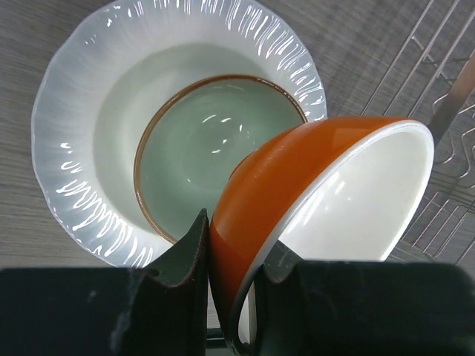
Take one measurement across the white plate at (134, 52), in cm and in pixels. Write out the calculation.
Real size ≈ 18.4 cm
Opposite edges: (47, 200), (271, 13)
Apparent size = √((271 - 47)² + (200 - 13)²) = 292 px
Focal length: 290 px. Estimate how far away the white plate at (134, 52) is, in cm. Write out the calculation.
Depth = focal length × real size / apparent size = 290 × 18.4 / 292 = 18.3 cm
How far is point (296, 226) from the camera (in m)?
0.161
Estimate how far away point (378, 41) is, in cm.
27.7
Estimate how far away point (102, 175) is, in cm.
19.3
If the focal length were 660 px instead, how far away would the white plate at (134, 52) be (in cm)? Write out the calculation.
Depth = focal length × real size / apparent size = 660 × 18.4 / 292 = 41.6 cm
